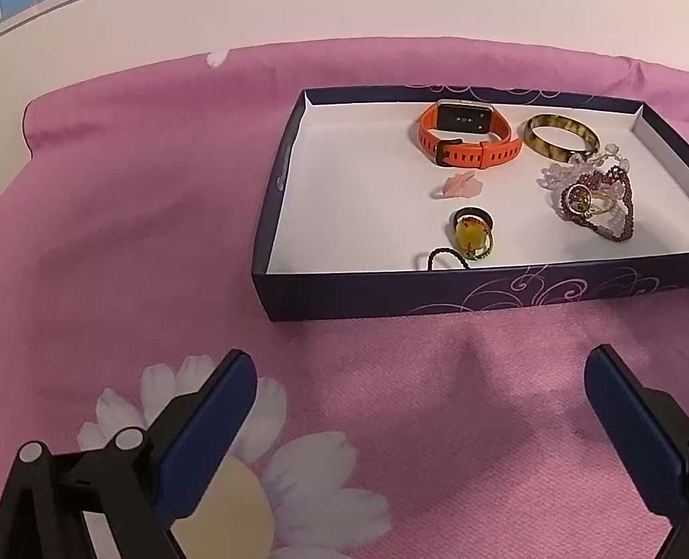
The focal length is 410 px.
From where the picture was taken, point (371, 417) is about 0.16 m away.
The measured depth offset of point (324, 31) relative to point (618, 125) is 0.05 m.
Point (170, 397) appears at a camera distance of 0.16 m.
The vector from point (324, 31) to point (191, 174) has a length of 0.19 m.
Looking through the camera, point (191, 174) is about 0.28 m away.
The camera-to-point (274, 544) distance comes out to 0.12 m.
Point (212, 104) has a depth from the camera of 0.35 m.
